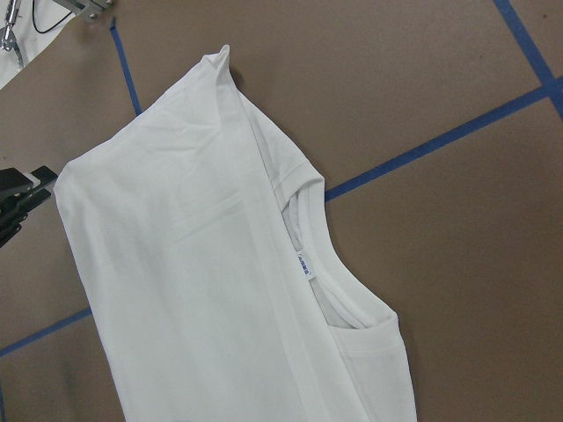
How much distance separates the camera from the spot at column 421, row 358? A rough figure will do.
~14 inches

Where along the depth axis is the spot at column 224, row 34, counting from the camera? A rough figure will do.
~19 inches

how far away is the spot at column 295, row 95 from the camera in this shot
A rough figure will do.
~17 inches

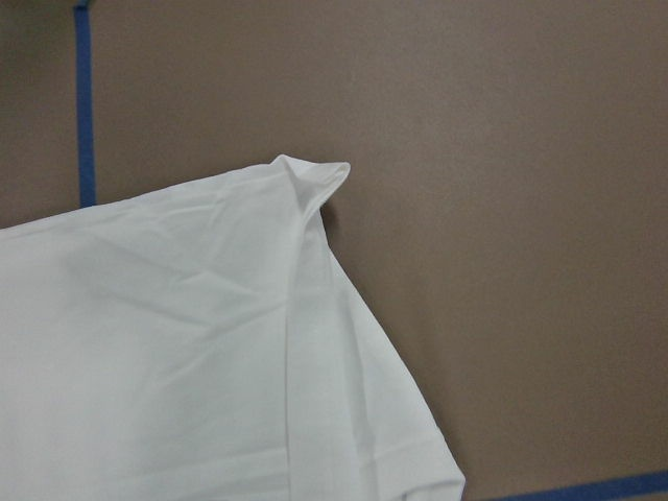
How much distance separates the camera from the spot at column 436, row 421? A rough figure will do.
~10 inches

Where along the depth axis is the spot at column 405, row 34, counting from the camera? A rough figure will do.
~12 inches

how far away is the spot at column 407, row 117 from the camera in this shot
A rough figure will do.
~12 inches

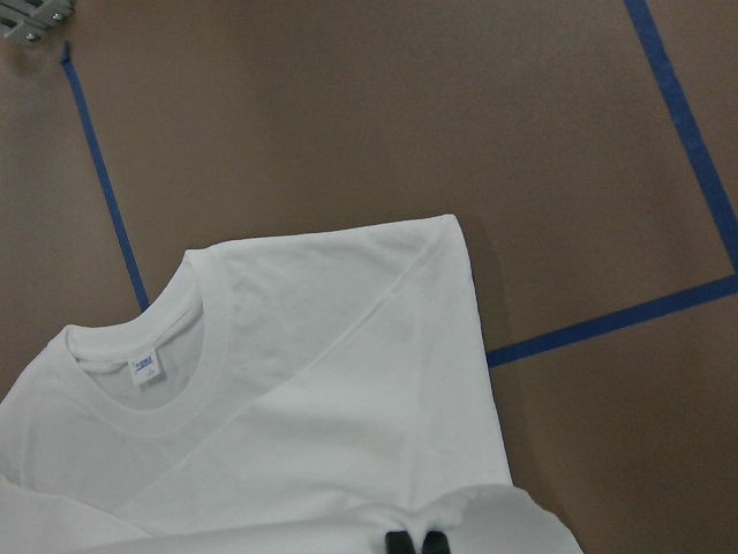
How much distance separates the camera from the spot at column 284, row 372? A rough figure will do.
~15 inches

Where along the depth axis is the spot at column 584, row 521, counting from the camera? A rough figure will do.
~13 inches

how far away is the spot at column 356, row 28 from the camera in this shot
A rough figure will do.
~14 inches

